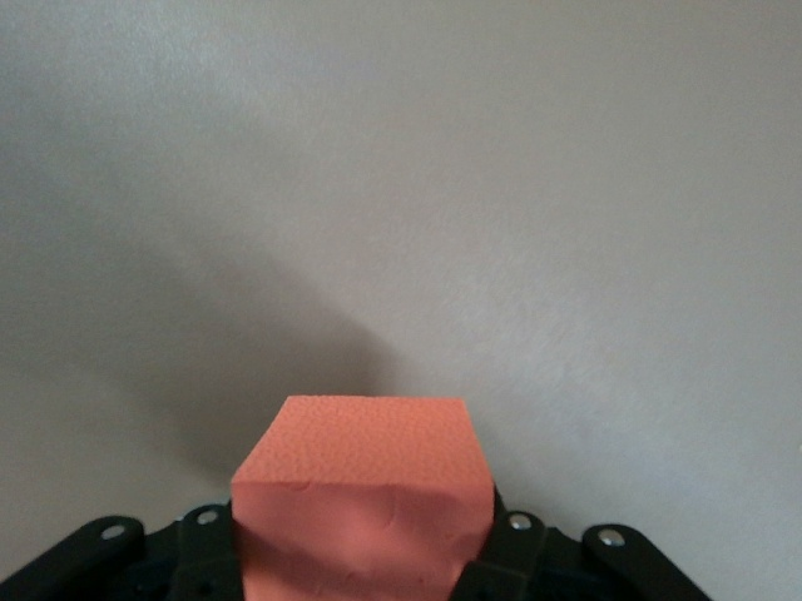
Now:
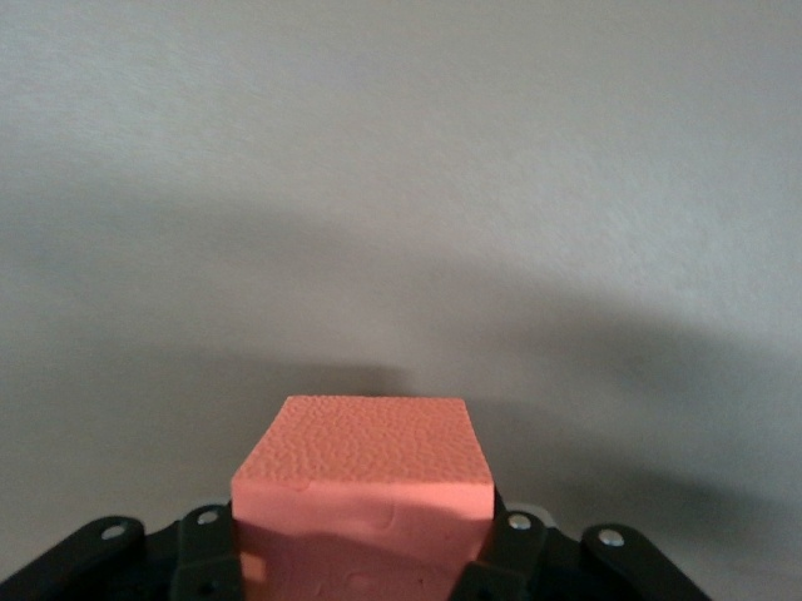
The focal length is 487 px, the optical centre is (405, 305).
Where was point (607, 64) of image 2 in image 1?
[618, 383]
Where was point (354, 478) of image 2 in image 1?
moved
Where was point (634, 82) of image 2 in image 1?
[633, 405]
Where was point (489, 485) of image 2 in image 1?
moved
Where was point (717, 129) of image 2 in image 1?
[679, 464]
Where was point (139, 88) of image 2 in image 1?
[213, 244]
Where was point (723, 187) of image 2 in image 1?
[666, 510]
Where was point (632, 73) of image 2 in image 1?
[633, 397]
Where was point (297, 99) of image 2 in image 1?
[354, 312]
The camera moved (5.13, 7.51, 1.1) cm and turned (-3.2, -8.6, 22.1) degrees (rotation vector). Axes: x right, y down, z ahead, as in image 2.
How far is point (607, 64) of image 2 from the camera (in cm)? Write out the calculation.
Match in image 1: (618, 383)
Lens distortion: small
With the camera's turn undone = (618, 383) rotated by (3.2, 8.6, -22.1) degrees = (720, 254)
Parallax in y = 254 - 64 = 190 px
Pixels from centre = 254 - 305 = -51 px
Depth = (focal length * move down - pixels from centre * move ahead) / parallax = (487 * 7.51 - (-51) * 1.1) / 190 = (3657.37 - (-56.1)) / 190 = 3713.47 / 190 = 19.5 cm
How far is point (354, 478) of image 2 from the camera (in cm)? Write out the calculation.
Match in image 1: it moved, so can't triangulate
Depth ≈ 10.8 cm
